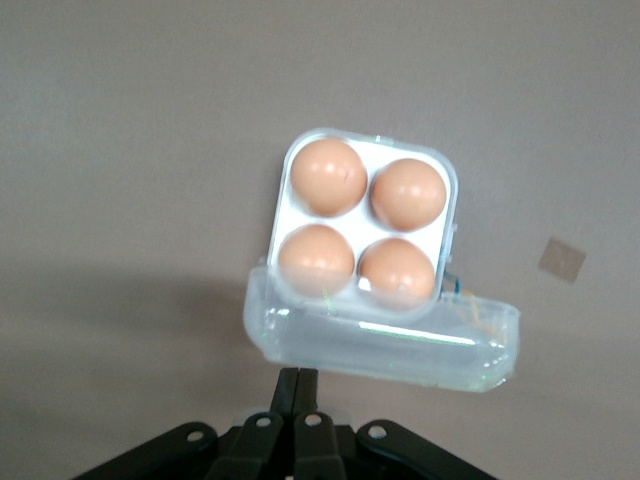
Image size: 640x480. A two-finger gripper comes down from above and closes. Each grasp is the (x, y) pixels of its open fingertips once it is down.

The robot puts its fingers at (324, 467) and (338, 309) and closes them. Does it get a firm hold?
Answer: No

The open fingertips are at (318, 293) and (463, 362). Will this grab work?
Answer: No

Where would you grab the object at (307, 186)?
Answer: [[338, 388], [453, 275]]

